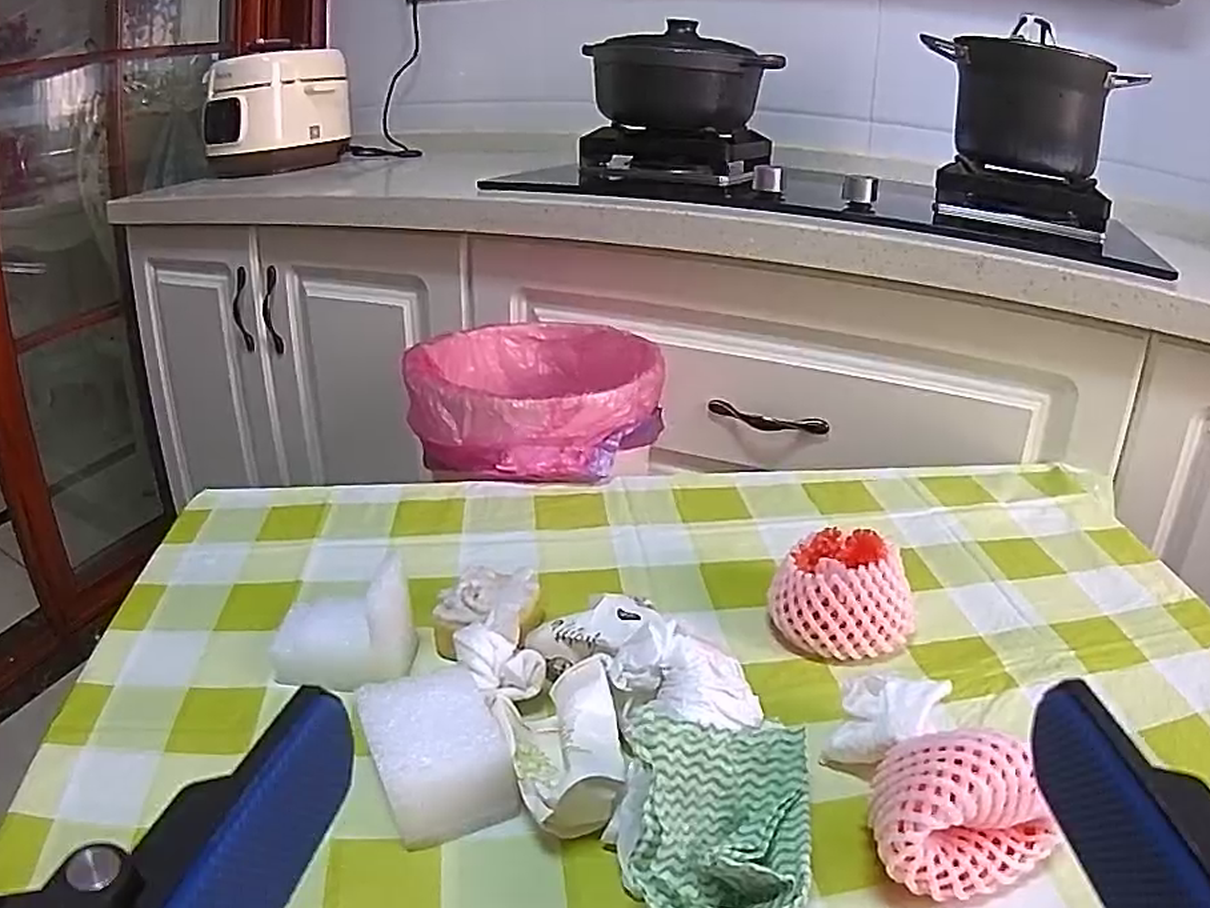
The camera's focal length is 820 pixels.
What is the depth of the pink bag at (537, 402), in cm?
72.8
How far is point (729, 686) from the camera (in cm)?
38.6
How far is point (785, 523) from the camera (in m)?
0.642
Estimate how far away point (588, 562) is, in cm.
57.9
